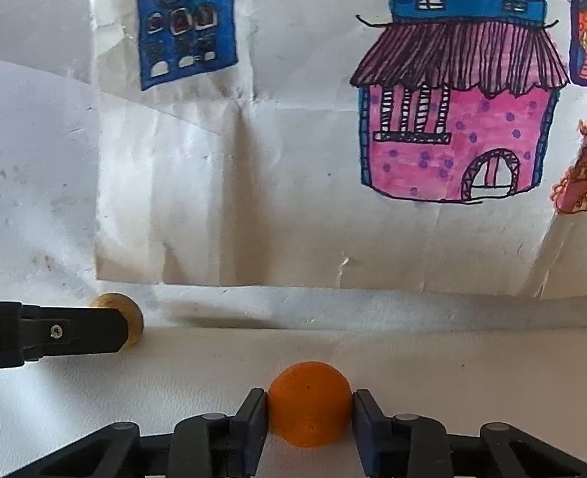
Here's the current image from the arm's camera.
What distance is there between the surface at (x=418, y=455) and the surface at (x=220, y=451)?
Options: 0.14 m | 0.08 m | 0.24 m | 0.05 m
0.05 m
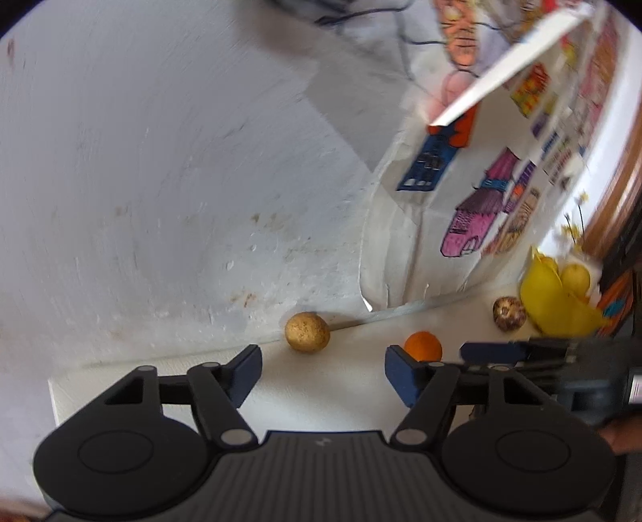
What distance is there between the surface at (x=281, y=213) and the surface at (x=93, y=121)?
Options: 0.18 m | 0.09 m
0.09 m
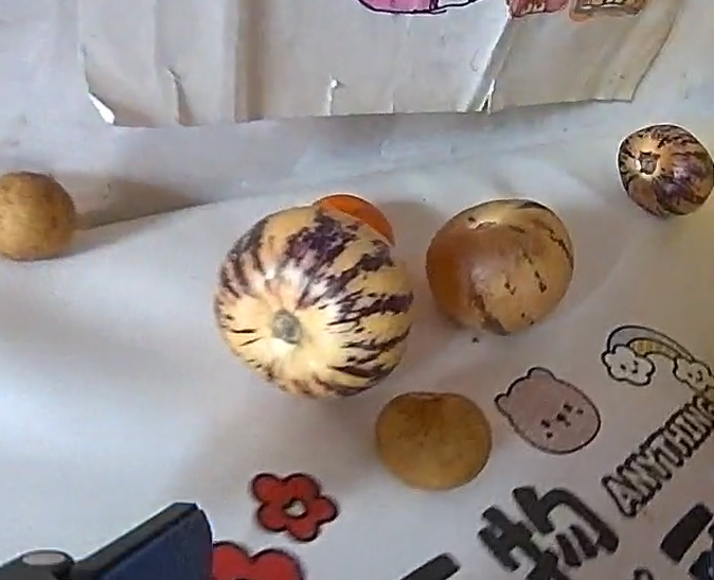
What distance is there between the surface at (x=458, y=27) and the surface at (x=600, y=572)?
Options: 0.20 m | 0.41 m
0.20 m
